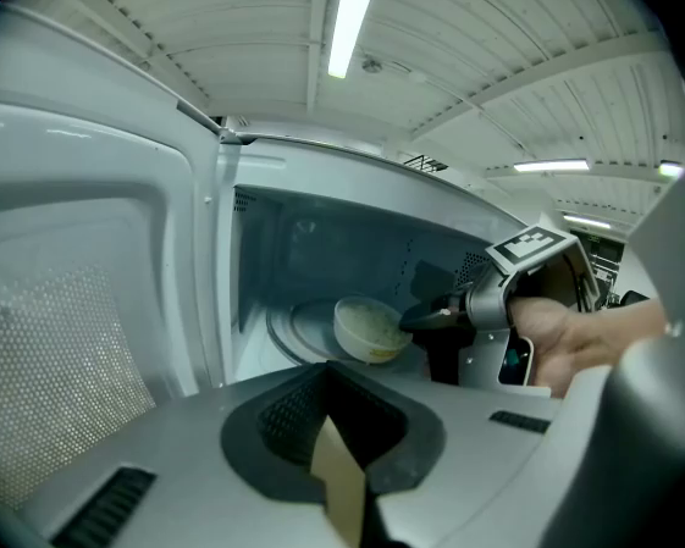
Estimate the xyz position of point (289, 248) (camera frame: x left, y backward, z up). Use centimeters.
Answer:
(11.3, -38.4, 5.6)

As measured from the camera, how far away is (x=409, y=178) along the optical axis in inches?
5.07

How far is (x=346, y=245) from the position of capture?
1.332 feet

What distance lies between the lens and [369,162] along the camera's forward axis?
0.119 meters

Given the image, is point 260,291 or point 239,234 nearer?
point 239,234

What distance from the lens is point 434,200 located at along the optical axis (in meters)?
0.138

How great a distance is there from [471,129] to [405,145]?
1226 mm

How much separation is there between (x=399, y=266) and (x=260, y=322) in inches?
12.78

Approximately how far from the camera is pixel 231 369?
15.2cm

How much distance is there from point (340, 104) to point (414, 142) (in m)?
1.575

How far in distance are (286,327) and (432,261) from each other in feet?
0.912

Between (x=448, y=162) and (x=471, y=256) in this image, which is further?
(x=448, y=162)

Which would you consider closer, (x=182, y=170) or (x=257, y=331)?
(x=182, y=170)

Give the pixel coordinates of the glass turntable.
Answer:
(298, 333)

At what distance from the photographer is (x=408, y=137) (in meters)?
2.988

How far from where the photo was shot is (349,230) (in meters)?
0.396

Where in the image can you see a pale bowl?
(365, 328)

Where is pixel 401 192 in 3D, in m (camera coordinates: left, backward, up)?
(-0.045, -0.131, 0.062)

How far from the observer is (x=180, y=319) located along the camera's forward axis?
3.12 inches
